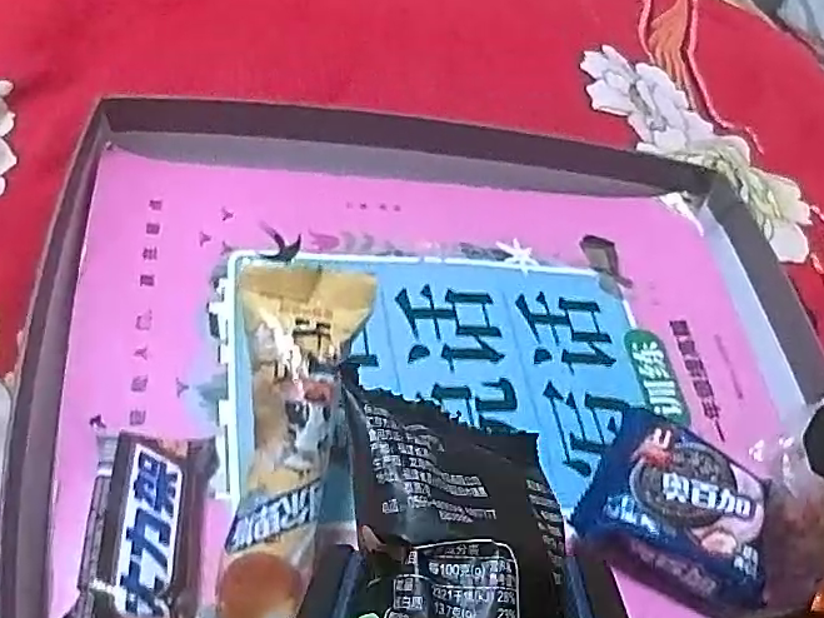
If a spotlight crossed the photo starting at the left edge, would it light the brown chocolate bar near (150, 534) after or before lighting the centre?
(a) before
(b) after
(a) before
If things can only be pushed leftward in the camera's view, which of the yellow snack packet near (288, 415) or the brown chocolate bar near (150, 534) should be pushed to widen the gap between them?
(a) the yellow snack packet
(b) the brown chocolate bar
(b) the brown chocolate bar
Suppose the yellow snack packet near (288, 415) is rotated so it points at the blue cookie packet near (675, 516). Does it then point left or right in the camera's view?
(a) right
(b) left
(a) right
